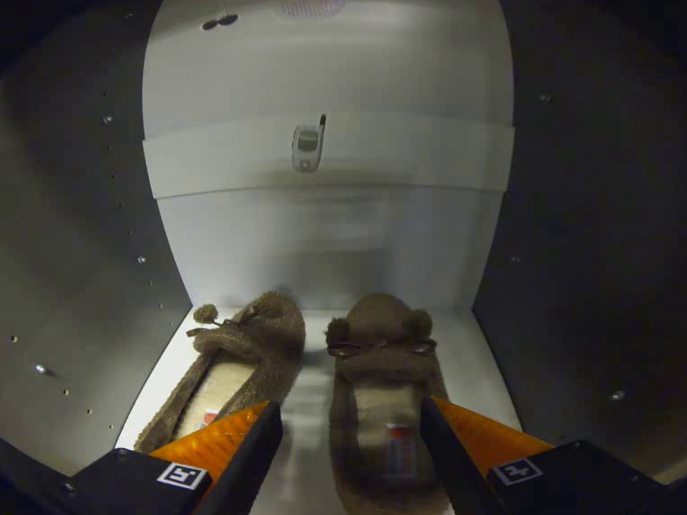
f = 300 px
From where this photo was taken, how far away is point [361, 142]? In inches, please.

9.2 inches

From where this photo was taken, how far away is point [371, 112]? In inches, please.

8.6 inches

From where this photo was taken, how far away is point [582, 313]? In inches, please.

5.4 inches

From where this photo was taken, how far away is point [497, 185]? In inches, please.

9.5 inches

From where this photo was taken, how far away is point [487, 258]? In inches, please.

11.1 inches

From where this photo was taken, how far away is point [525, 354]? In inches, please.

7.7 inches

